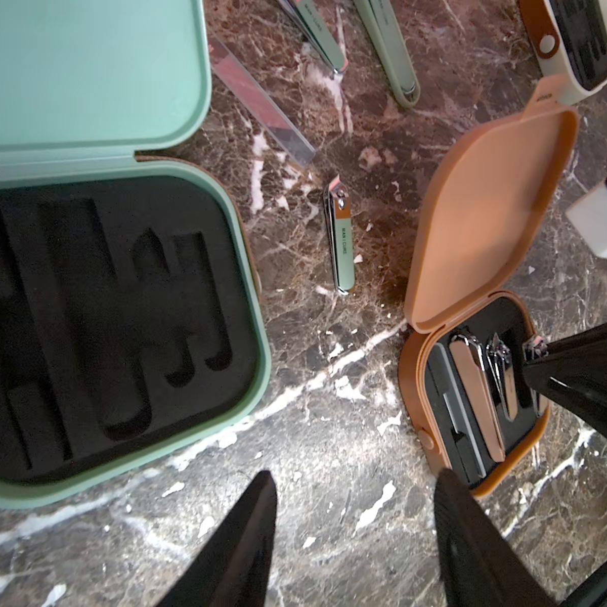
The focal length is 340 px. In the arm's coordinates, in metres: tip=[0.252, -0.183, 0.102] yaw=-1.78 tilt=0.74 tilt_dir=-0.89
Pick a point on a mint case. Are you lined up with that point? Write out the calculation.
Mint case: at (244, 263)
Spot straight below the gripper: (265, 415)
Offset right in the picture ≈ -0.016 m
Offset up in the picture ≈ 0.068 m
Picture right, in the arm's axes = (cos(yaw), sin(yaw)) = (cos(-1.78), sin(-1.78)) = (-0.208, -0.978)
Picture up, in the arm's axes = (-sin(yaw), cos(yaw)) = (0.978, -0.208)
Move = offset right × picture right + offset up × picture up = -0.016 × (-0.208, -0.978) + 0.068 × (0.978, -0.208) = (0.070, 0.002) m
Target = tip + move = (0.252, -0.183) + (0.070, 0.002) = (0.322, -0.181) m
Length of the move = √(0.070² + 0.002²) = 0.070 m
Lined up (within 0.02 m)? 0.070 ≥ 0.02, so no
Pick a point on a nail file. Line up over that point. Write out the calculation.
Nail file: at (261, 115)
Spot straight below the gripper: (265, 415)
Offset right in the picture ≈ -0.006 m
Offset up in the picture ≈ 0.144 m
Picture right, in the arm's axes = (cos(yaw), sin(yaw)) = (cos(-1.78), sin(-1.78)) = (-0.208, -0.978)
Picture up, in the arm's axes = (-sin(yaw), cos(yaw)) = (0.978, -0.208)
Move = offset right × picture right + offset up × picture up = -0.006 × (-0.208, -0.978) + 0.144 × (0.978, -0.208) = (0.142, -0.024) m
Target = tip + move = (0.252, -0.183) + (0.142, -0.024) = (0.394, -0.207) m
Length of the move = √(0.142² + (-0.024)²) = 0.144 m
Already lined up (within 0.02 m)? 0.144 ≥ 0.02, so no
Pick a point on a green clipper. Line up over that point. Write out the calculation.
Green clipper: at (341, 242)
Spot straight below the gripper: (265, 415)
Offset right in the picture ≈ 0.037 m
Offset up in the picture ≈ 0.085 m
Picture right, in the arm's axes = (cos(yaw), sin(yaw)) = (cos(-1.78), sin(-1.78)) = (-0.208, -0.978)
Picture up, in the arm's axes = (-sin(yaw), cos(yaw)) = (0.978, -0.208)
Move = offset right × picture right + offset up × picture up = 0.037 × (-0.208, -0.978) + 0.085 × (0.978, -0.208) = (0.075, -0.054) m
Target = tip + move = (0.252, -0.183) + (0.075, -0.054) = (0.327, -0.237) m
Length of the move = √(0.075² + (-0.054)²) = 0.092 m
Already lined up (within 0.02 m)? 0.092 ≥ 0.02, so no
